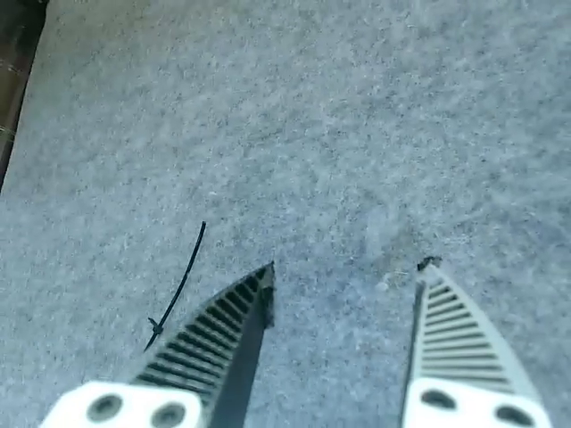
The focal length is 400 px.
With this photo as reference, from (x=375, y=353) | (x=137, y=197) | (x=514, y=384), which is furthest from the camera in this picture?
(x=137, y=197)

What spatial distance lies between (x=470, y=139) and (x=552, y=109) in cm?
3.3

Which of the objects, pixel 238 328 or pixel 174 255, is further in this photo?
pixel 174 255

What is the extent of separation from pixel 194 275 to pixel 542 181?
7.42 inches

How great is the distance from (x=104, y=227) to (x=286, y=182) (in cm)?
16.0

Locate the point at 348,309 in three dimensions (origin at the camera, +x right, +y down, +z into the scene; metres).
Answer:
(0.031, 0.047, 0.195)

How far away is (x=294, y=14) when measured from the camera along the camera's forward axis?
0.258 metres

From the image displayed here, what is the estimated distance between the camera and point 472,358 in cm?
8.4

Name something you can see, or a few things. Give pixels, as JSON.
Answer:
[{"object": "cable tie", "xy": [180, 287]}]

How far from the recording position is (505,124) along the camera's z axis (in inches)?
6.99

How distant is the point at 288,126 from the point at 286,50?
0.174 feet

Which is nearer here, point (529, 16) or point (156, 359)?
point (156, 359)

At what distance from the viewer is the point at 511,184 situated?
6.71 inches

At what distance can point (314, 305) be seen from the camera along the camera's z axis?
20.5 centimetres

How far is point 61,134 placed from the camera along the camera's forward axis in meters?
0.373

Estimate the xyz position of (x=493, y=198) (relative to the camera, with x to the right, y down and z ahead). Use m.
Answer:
(0.089, -0.006, 0.173)

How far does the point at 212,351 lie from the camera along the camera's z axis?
92 millimetres

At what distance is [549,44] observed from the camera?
176 mm
